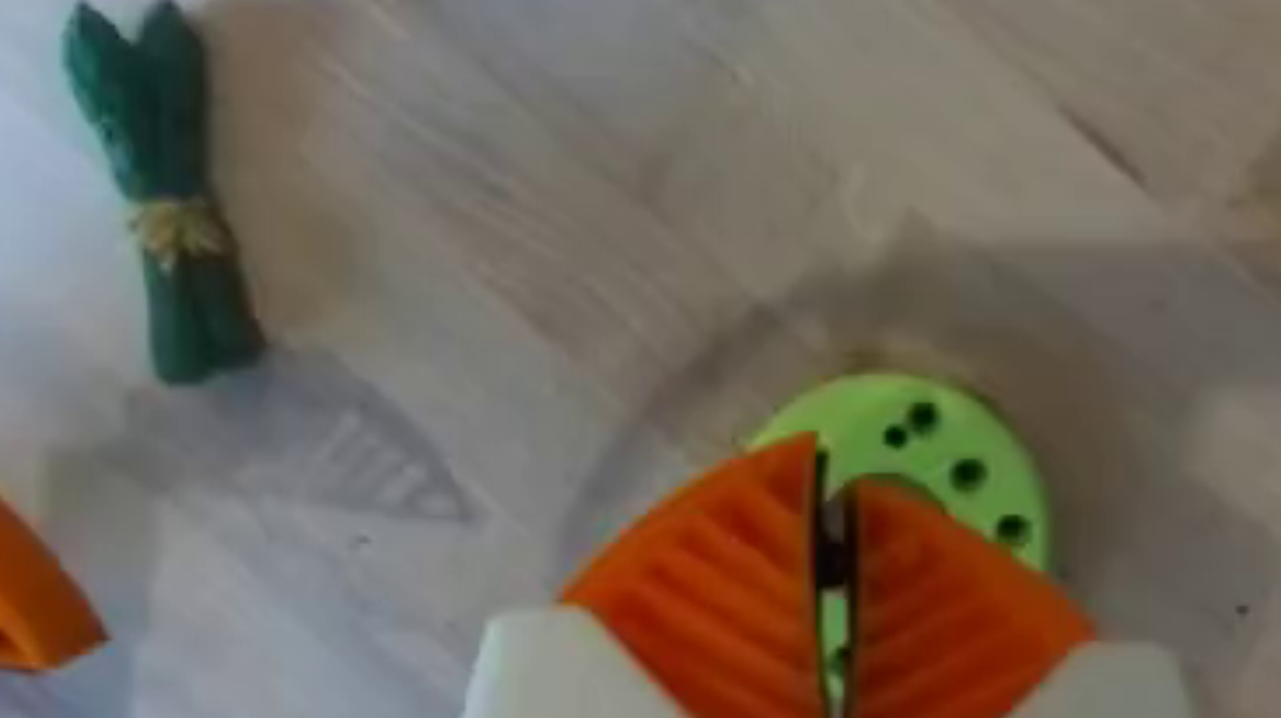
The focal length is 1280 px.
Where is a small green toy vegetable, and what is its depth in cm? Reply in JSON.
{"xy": [138, 78], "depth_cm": 33.9}
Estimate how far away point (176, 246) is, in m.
0.344
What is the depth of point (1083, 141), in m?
0.342
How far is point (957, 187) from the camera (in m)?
0.347
